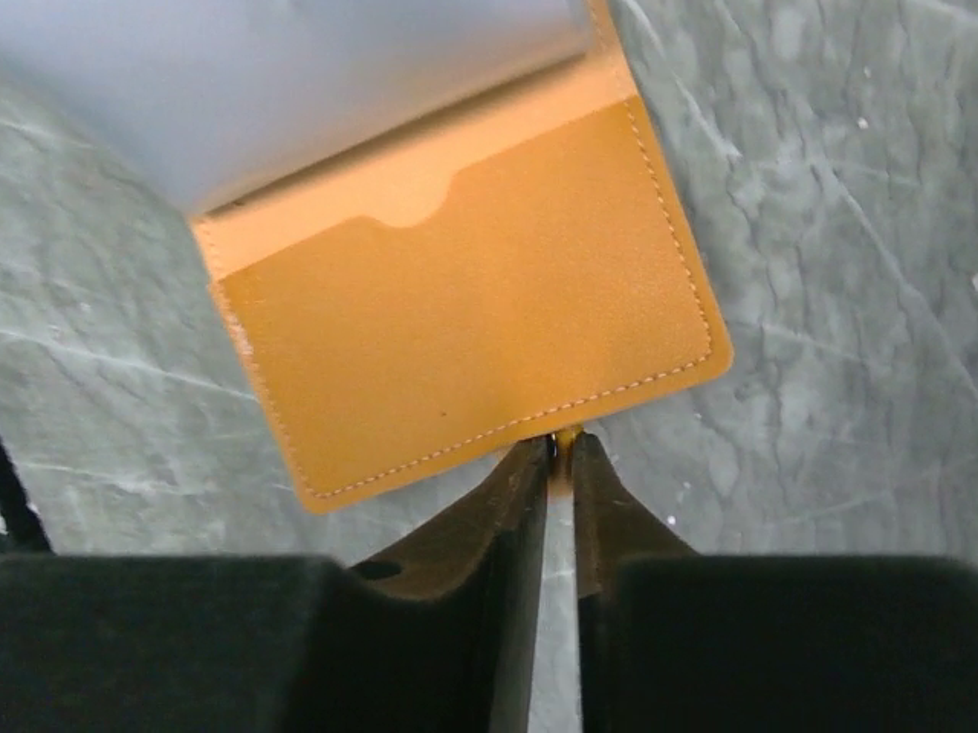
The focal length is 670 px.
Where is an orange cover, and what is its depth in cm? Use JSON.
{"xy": [460, 289], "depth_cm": 13.7}
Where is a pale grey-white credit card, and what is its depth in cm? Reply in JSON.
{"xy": [226, 90], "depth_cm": 12.0}
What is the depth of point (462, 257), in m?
0.137
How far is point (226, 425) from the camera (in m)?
0.171
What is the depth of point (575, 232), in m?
0.134
